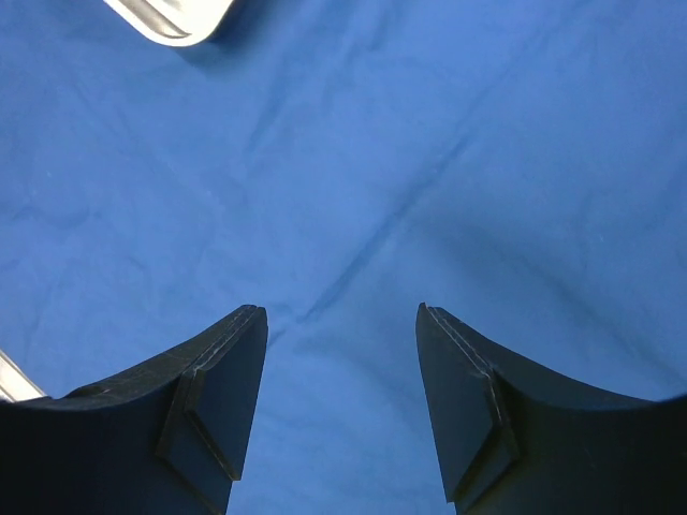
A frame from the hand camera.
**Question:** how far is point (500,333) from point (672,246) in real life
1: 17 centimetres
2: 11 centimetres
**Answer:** 2

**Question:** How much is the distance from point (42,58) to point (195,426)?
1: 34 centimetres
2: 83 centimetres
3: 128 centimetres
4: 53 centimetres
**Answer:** 1

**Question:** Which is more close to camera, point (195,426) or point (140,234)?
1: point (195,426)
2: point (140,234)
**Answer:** 1

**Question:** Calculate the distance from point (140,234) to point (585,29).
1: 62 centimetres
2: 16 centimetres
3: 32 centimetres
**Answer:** 3

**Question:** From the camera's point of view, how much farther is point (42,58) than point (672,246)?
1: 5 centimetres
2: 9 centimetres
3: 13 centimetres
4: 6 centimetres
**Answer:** 4

